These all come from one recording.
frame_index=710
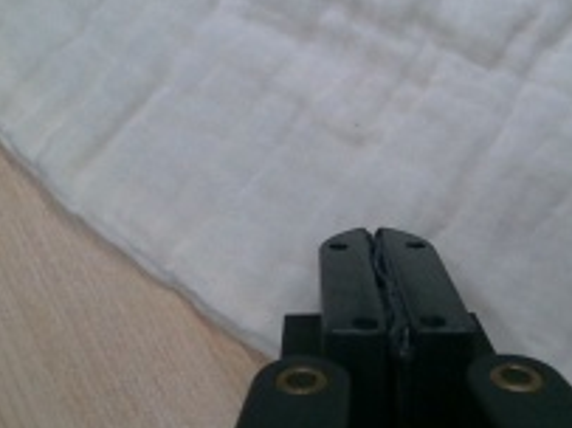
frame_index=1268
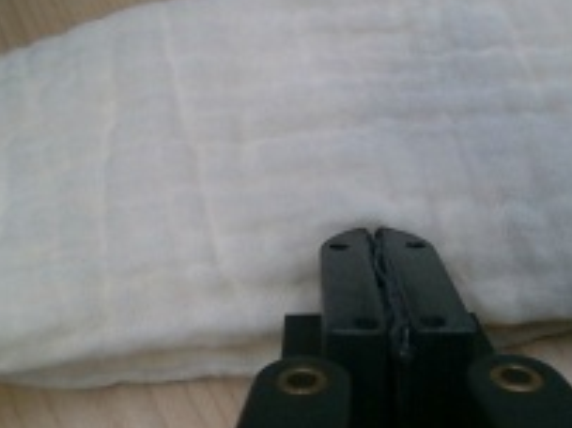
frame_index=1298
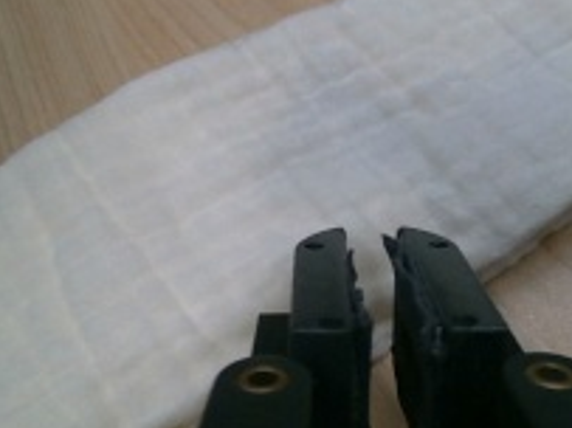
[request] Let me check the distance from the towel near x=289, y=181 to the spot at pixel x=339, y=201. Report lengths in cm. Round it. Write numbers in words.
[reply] one centimetre
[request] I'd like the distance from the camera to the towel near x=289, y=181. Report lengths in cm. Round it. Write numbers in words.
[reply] eleven centimetres
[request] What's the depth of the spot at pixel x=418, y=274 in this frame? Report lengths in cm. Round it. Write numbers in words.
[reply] eight centimetres
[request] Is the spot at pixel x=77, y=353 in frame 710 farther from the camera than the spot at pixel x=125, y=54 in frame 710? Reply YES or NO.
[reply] NO
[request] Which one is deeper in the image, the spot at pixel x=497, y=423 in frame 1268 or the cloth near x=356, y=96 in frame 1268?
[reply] the cloth near x=356, y=96 in frame 1268
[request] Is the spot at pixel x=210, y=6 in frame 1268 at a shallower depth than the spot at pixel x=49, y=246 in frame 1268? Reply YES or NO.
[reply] NO
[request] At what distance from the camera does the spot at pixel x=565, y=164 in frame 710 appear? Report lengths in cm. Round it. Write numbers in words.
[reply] twelve centimetres
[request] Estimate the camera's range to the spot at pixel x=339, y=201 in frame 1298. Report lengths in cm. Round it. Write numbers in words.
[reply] eleven centimetres
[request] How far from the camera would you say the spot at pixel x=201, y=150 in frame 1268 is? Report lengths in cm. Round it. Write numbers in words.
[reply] thirteen centimetres
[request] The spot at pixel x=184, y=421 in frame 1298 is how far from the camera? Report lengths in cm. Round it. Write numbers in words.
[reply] ten centimetres
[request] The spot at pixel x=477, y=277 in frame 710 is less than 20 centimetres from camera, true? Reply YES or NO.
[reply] YES
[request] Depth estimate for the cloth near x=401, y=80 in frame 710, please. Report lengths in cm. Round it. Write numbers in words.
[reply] thirteen centimetres
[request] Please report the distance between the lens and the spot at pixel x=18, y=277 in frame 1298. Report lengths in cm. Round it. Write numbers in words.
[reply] thirteen centimetres
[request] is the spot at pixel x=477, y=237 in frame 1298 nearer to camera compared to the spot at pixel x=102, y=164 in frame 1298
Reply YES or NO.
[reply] YES
